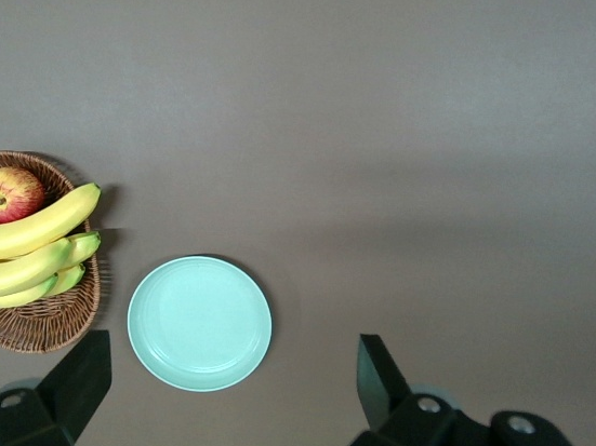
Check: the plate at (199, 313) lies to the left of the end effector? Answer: Yes
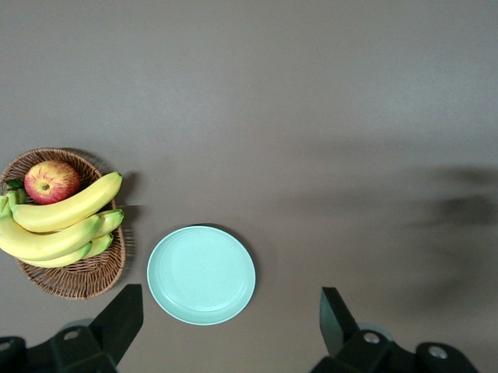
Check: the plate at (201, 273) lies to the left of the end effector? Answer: Yes
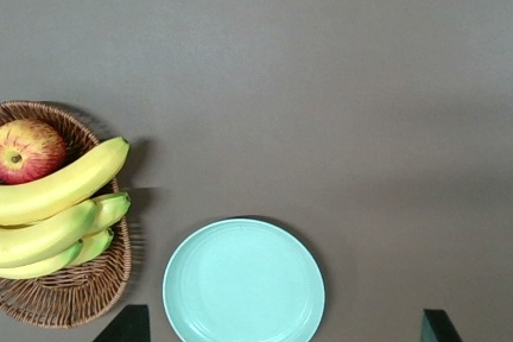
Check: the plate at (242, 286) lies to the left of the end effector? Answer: Yes
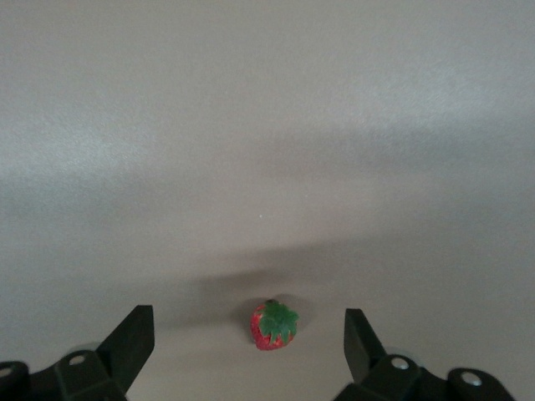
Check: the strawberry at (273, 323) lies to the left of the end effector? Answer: No
